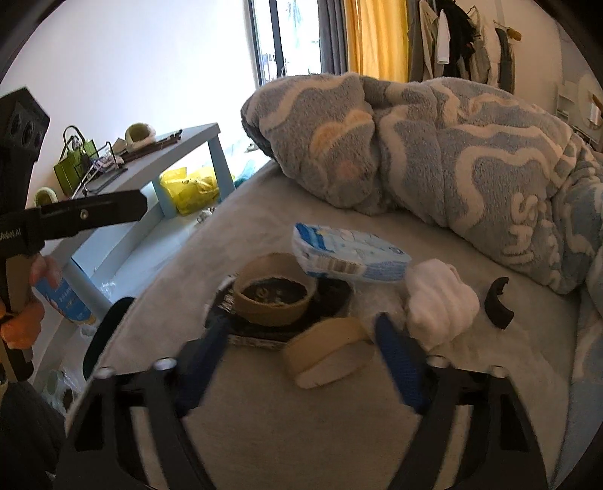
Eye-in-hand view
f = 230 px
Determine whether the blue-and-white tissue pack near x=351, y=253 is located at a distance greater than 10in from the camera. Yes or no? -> no
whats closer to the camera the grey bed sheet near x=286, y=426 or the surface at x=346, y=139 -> the grey bed sheet near x=286, y=426
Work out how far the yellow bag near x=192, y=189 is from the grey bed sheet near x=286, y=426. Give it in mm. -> 1196mm
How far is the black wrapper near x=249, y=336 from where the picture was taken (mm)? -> 131mm
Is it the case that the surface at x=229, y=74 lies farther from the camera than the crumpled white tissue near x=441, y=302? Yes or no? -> yes
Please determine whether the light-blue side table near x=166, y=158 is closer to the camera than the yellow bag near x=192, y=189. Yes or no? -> yes
